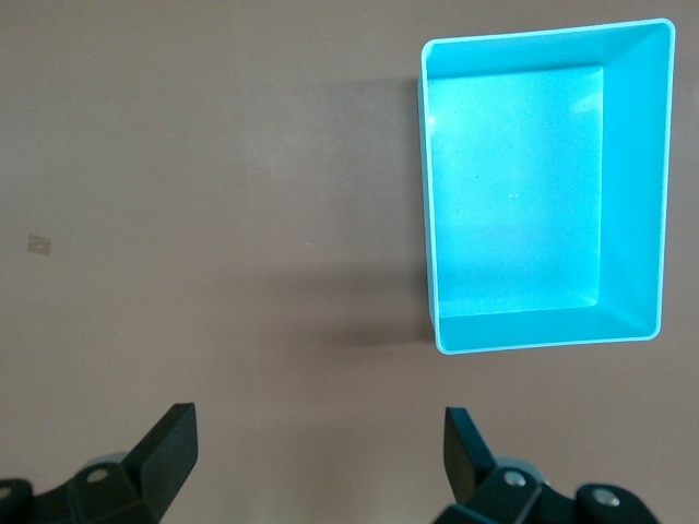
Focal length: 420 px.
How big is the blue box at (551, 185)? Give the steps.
Actual size ~ 31.9 cm
Opposite edges: (544, 31), (560, 344)
Apparent size = sqrt((560 - 544)**2 + (344 - 31)**2) = 313 px
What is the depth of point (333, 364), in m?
0.57
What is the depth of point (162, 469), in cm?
12.2
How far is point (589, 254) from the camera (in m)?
0.54
